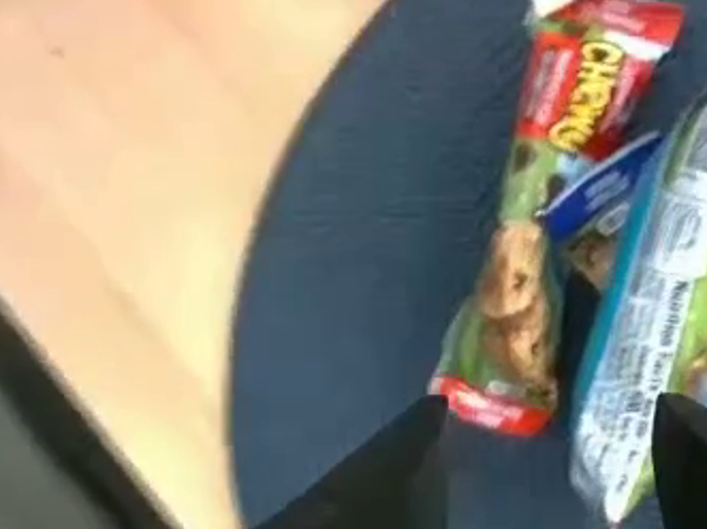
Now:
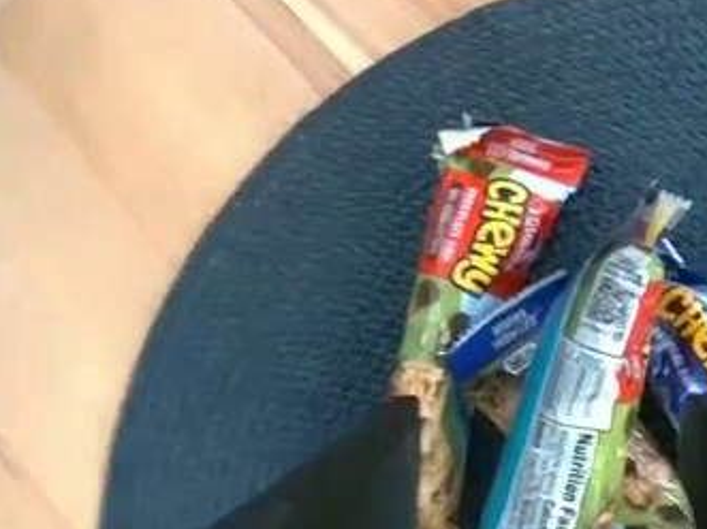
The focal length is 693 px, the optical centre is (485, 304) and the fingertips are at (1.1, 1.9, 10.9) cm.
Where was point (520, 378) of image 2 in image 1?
[612, 239]
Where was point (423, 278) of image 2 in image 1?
[521, 141]
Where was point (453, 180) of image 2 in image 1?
[547, 43]
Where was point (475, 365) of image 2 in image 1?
[570, 226]
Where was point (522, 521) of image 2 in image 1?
[619, 367]
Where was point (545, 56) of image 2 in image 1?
out of view
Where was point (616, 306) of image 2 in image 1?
out of view
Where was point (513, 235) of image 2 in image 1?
[608, 96]
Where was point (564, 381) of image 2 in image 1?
[662, 230]
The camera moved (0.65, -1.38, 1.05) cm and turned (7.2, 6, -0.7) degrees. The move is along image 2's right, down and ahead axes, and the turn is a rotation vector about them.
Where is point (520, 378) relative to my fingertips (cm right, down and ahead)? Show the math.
Match in image 1: (612, 239)
Lens distortion: small
Corrected for the turn = (612, 239) rotated by (-7.2, -6, 0.7) degrees = (538, 328)
Parallax in y = 328 - 378 = -50 px
Pixels from centre = 328 - 304 = 24 px
Depth = (focal length · move down - pixels from centre · move ahead) / parallax = (693 · (-1.38) - 24 · 1.05) / (-50) = (-956.34 - 25.2) / (-50) = -981.54 / (-50) = 19.6 cm
Right of the camera = (x - centre x) · depth / focal length = (520 - 485) · 19.6 / 693 = 1.0 cm
Down from the camera = (y - centre y) · depth / focal length = (378 - 304) · 19.6 / 693 = 2.1 cm
From the fingertips = (right, down, depth) - fingertips = (1.0, 2.1, 19.6) - (1.1, 1.9, 10.9) = (-0.1, 0.2, 8.7) cm
Is that point where the fingertips would close? no
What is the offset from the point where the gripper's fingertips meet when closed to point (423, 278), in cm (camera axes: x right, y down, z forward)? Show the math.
Match in image 1: (521, 141)
Lens distortion: small
Corrected for the turn = (521, 141) rotated by (-7.2, -6, 0.7) degrees = (450, 231)
Parallax in y = 231 - 278 = -47 px
Pixels from centre = 231 - 304 = -73 px
Depth = (focal length · move down - pixels from centre · move ahead) / parallax = (693 · (-1.38) - (-73) · 1.05) / (-47) = (-956.34 - (-76.65)) / (-47) = -879.69 / (-47) = 18.7 cm
Right of the camera = (x - centre x) · depth / focal length = (423 - 485) · 18.7 / 693 = -1.7 cm
Down from the camera = (y - centre y) · depth / focal length = (278 - 304) · 18.7 / 693 = -0.7 cm
From the fingertips = (right, down, depth) - fingertips = (-1.7, -0.7, 18.7) - (1.1, 1.9, 10.9) = (-2.8, -2.6, 7.8) cm
Is that point where the fingertips would close? no
